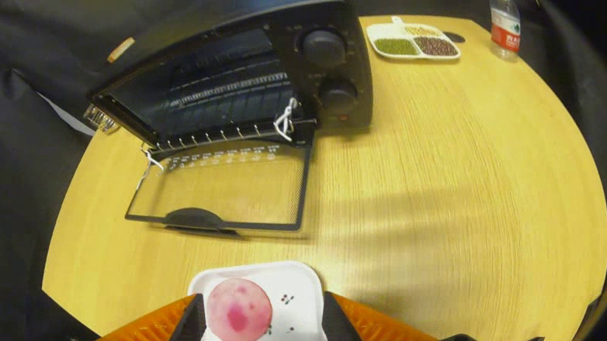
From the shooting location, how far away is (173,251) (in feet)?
0.951

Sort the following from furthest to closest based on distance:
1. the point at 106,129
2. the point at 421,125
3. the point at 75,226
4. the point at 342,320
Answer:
the point at 106,129 → the point at 75,226 → the point at 421,125 → the point at 342,320

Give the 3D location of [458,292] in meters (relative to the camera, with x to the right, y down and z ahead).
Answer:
(0.155, 0.124, 0.183)

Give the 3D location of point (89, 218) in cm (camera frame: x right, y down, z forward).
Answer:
(-44.7, 10.1, 38.8)

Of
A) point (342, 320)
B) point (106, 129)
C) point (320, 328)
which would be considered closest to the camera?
point (342, 320)

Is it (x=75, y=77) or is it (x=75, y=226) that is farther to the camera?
(x=75, y=77)

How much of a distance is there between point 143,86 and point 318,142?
289 mm

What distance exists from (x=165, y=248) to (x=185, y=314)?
240mm

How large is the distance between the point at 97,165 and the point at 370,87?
0.613 meters

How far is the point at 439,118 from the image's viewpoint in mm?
280

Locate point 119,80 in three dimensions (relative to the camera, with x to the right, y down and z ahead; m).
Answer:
(-0.204, -0.131, 0.220)

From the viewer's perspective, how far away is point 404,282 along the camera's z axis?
8.08 inches

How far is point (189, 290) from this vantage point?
0.242m

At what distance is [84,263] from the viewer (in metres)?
0.334

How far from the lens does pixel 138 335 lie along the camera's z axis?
67 mm

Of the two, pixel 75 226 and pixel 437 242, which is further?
pixel 75 226

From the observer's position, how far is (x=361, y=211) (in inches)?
9.95

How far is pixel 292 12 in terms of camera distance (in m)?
0.159

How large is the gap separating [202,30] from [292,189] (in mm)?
212

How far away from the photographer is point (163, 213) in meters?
0.324

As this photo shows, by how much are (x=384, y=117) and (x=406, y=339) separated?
0.907 feet

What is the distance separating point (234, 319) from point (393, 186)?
23.5 cm
